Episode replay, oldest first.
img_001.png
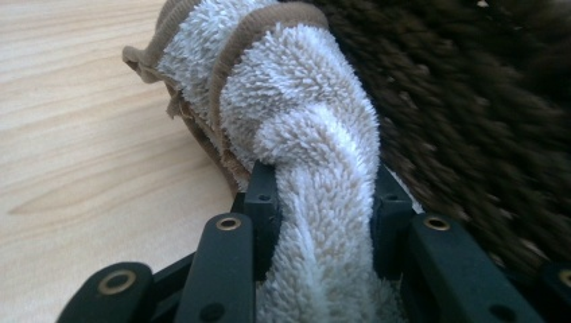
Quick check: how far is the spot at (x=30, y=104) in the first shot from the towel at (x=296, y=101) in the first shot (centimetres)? 15.7 centimetres
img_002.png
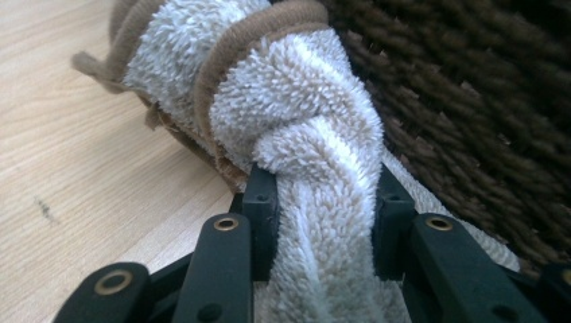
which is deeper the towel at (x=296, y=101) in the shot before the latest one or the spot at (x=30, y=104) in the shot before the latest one The spot at (x=30, y=104) in the shot before the latest one
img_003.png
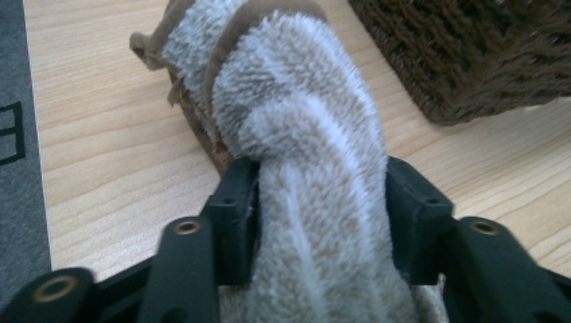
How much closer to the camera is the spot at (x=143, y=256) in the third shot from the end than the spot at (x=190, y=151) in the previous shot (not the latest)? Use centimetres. 3.3 centimetres
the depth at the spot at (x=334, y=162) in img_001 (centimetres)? 8.0 centimetres
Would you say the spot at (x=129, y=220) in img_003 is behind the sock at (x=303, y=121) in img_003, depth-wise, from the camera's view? Yes
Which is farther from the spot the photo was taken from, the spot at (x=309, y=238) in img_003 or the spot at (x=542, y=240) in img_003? The spot at (x=542, y=240) in img_003
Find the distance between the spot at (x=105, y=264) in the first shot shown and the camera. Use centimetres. 12.2 centimetres
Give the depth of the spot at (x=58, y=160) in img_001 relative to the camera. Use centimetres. 14.1 centimetres
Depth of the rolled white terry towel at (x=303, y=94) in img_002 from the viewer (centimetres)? 8.2 centimetres
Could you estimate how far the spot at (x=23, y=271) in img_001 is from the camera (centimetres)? 11.5 centimetres
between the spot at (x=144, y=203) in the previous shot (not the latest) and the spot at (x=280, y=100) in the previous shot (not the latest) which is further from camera The spot at (x=144, y=203) in the previous shot (not the latest)
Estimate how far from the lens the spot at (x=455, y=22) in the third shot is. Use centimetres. 13.1 centimetres
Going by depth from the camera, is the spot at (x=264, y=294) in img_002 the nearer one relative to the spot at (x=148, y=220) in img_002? Yes
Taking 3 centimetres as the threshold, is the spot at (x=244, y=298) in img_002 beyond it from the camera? Yes
